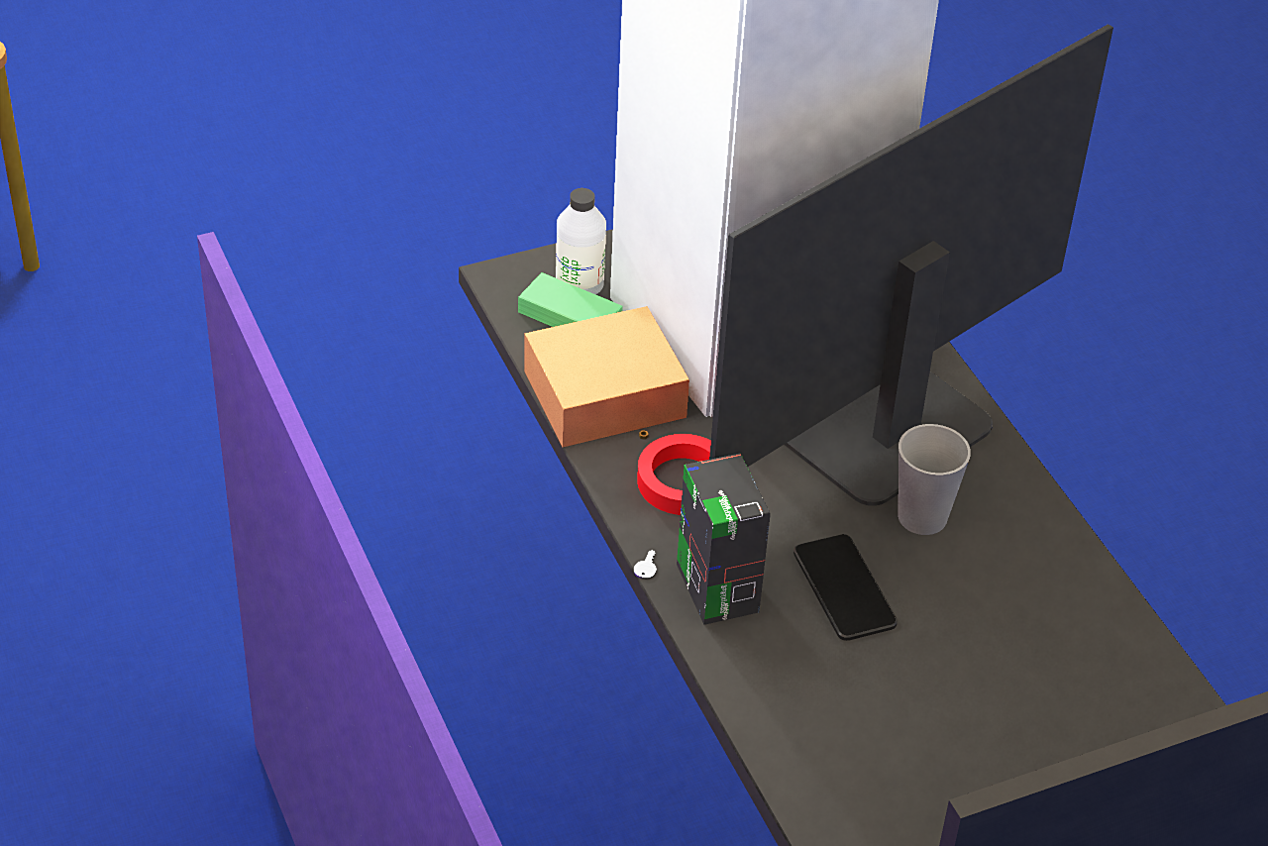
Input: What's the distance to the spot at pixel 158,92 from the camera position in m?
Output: 4.62
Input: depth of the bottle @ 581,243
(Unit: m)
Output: 2.93
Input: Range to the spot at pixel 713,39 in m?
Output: 2.52
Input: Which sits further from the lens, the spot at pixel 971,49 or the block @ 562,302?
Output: spot at pixel 971,49
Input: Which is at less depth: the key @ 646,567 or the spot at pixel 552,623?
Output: key @ 646,567
